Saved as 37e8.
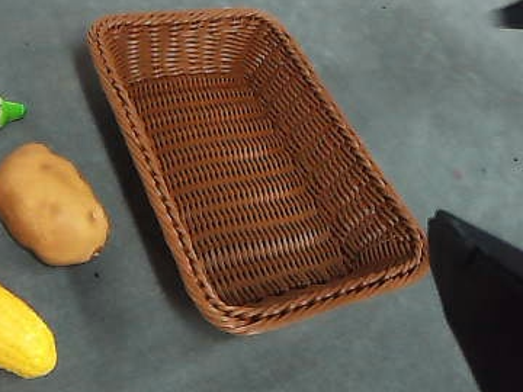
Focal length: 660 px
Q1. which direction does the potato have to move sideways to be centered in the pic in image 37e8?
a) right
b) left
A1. a

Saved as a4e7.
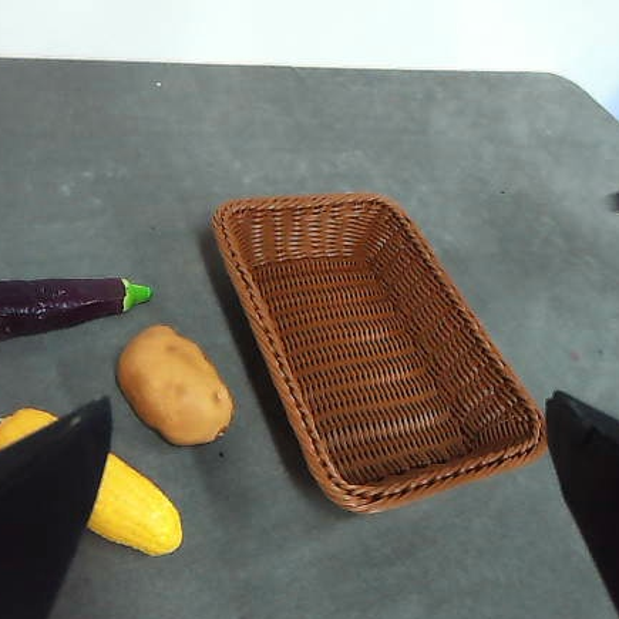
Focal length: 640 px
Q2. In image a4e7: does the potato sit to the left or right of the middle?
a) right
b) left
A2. b

